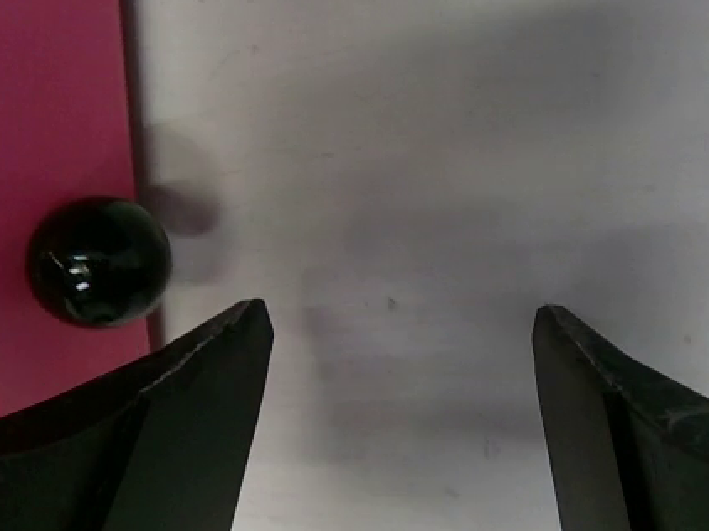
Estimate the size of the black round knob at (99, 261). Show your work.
Actual span ≈ 2.9 cm
Endpoints: (99, 199), (99, 328)
Apparent span = 328 − 199 = 129 px
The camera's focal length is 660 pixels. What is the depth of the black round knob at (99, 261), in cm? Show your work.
Distance = focal length × actual span ÷ apparent span = 660 × 2.9 ÷ 129 = 14.8 cm
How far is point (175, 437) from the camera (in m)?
0.10
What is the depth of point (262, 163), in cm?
16.8
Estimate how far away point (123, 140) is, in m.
0.16
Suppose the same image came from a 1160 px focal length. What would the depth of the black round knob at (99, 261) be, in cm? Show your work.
Distance = focal length × actual span ÷ apparent span = 1160 × 2.9 ÷ 129 = 26.1 cm
